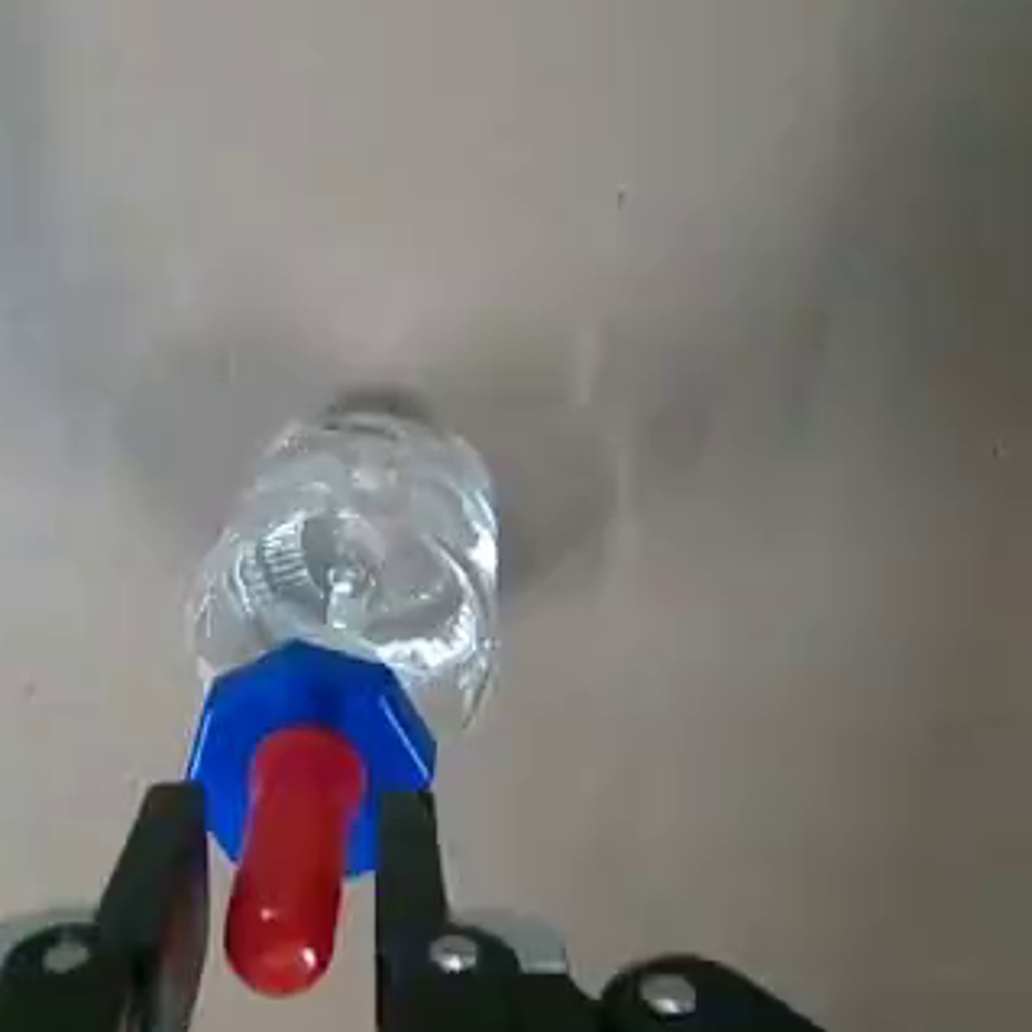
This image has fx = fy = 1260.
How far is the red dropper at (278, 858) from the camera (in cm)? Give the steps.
Actual size ≈ 1.2 cm
Opposite edges: (243, 853), (342, 869)
Size in pixels = sqrt((342 - 243)^2 + (869 - 853)^2) = 100 px
Depth = focal length * actual size / size in pixels = 1260 * 1.2 / 100 = 15.1 cm
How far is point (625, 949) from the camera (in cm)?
30.0
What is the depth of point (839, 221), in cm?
24.8
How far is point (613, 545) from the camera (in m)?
0.272
